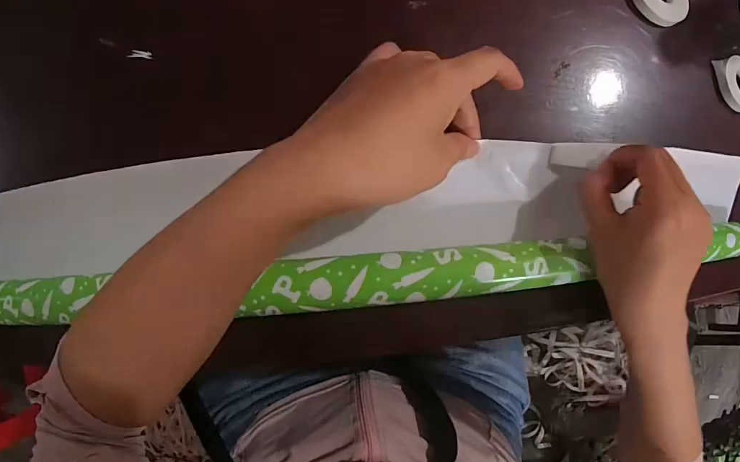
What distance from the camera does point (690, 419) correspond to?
0.817 ft

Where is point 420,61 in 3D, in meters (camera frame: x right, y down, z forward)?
(0.022, -0.083, 0.206)

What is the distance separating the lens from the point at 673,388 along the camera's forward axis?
0.234 metres

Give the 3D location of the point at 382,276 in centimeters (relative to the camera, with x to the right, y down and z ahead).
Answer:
(0.7, 2.6, 24.9)

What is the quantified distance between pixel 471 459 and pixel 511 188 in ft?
0.761

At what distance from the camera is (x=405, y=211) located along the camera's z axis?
277 millimetres

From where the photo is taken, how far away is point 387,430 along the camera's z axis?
33.7cm

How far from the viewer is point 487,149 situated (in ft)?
0.882

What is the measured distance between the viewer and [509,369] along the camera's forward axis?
477mm

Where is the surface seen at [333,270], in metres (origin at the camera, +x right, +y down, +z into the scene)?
(-0.021, 0.022, 0.250)

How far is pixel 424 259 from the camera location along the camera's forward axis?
25.4cm

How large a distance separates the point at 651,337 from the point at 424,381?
0.718 ft

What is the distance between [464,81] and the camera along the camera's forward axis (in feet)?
0.666

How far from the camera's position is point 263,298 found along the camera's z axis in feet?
0.810
